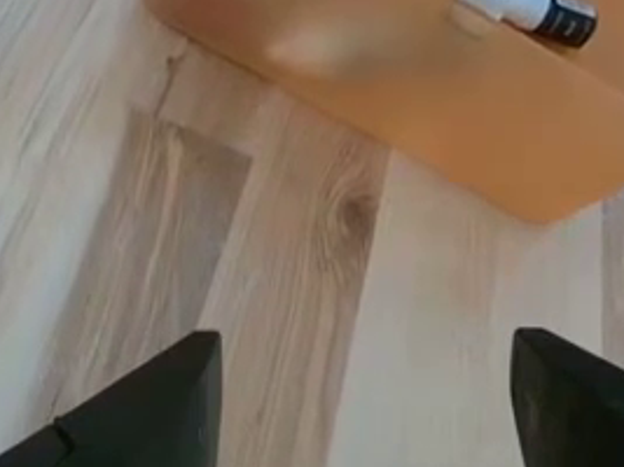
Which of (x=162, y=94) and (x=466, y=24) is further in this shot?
(x=162, y=94)

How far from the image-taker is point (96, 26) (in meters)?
0.238

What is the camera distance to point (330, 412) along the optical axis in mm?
205

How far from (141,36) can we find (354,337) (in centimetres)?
11.7

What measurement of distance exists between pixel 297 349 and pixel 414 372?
0.120 feet

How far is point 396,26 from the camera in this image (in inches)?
8.47

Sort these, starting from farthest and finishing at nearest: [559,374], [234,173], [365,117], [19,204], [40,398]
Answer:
[365,117], [234,173], [19,204], [40,398], [559,374]

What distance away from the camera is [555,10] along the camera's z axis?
1.010 ft

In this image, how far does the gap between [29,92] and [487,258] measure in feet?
0.502

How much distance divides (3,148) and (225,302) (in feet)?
0.242

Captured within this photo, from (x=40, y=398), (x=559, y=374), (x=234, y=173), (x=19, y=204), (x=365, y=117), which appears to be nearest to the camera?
(x=559, y=374)

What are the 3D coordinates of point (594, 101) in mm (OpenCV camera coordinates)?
(79, -37, 213)

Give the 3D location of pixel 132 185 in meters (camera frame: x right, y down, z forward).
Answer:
(-0.051, -0.014, 0.215)

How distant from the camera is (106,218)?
20.7 cm

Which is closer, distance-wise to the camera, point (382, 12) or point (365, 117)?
point (382, 12)

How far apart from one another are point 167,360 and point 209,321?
11.0 centimetres

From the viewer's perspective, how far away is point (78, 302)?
0.193m

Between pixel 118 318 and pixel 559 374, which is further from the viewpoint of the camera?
pixel 118 318

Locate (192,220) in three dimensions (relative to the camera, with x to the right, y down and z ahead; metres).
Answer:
(-0.034, -0.004, 0.217)

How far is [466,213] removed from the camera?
0.855ft

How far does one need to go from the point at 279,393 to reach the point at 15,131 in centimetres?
10.3

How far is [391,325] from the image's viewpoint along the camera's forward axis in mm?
226

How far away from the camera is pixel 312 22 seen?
22.5cm
